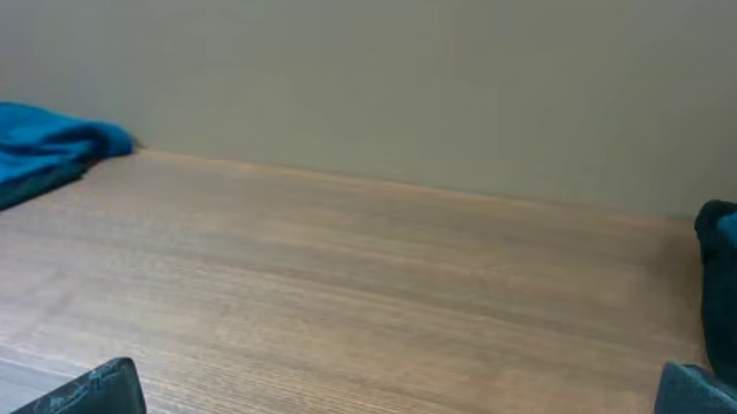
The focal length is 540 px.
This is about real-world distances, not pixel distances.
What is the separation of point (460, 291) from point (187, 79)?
17.82 inches

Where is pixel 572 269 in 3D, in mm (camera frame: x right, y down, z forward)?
(190, 58, 482)

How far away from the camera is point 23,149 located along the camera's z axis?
2.226 feet

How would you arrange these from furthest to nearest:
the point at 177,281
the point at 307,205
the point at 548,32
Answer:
the point at 307,205 > the point at 548,32 > the point at 177,281

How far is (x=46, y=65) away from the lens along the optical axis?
29.67 inches

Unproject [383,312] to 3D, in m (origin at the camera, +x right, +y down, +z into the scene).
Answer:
(0.013, 0.084, 0.430)

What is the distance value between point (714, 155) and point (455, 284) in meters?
0.318

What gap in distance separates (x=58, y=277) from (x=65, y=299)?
0.037 metres

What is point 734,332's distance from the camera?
364mm

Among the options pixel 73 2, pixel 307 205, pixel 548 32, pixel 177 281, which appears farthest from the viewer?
pixel 73 2

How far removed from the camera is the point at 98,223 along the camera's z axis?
57.1 centimetres

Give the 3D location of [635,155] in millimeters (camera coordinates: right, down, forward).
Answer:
(290, -55, 555)

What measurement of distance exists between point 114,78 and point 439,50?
43.9cm

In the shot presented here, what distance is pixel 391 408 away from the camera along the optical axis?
34.2cm

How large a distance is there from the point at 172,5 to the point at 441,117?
0.350 meters

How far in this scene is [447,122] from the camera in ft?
1.993

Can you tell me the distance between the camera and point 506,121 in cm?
58.4

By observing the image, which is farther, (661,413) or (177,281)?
(177,281)

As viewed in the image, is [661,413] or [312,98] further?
[312,98]

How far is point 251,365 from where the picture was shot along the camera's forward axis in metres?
0.380

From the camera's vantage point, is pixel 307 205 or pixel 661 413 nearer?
pixel 661 413

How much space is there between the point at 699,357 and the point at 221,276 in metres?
0.388

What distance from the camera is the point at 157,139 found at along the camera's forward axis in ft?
2.465
